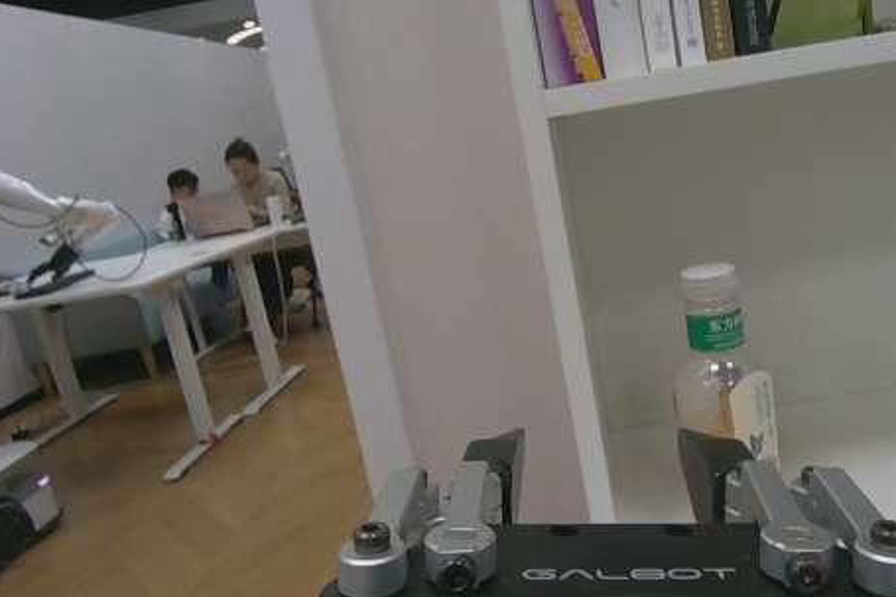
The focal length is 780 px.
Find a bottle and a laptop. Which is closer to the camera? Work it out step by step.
Bottle: pixel (707, 377), depth ≈ 55.7 cm
Laptop: pixel (213, 213), depth ≈ 422.8 cm
Depths: 55.7 < 422.8
Closer to the camera: bottle
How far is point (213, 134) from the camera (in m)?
5.71
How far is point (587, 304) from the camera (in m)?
0.78
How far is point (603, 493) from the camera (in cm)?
55.9
